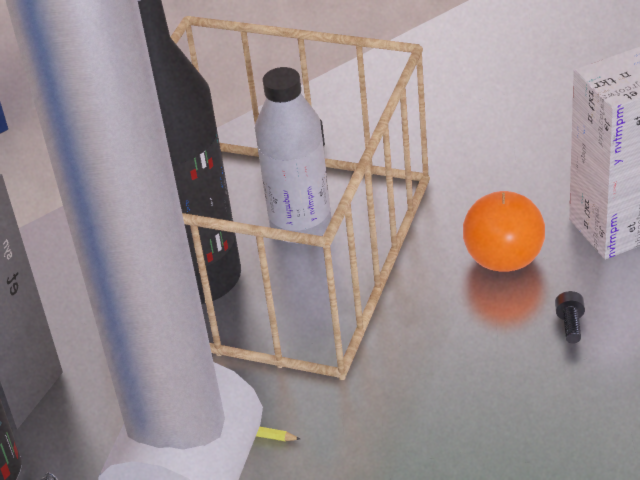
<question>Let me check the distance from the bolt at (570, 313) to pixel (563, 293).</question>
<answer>Approximately 19 mm</answer>
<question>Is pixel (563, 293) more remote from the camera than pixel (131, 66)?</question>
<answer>Yes</answer>
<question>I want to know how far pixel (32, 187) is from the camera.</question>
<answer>Approximately 2714 mm</answer>
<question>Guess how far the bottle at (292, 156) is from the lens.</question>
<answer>Approximately 1217 mm</answer>
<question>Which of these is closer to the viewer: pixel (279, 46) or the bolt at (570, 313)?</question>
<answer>The bolt at (570, 313)</answer>
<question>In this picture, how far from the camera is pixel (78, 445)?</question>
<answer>Approximately 1139 mm</answer>
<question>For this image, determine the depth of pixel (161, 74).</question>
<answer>Approximately 1100 mm</answer>
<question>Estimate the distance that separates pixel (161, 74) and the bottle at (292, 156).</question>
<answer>Approximately 159 mm</answer>
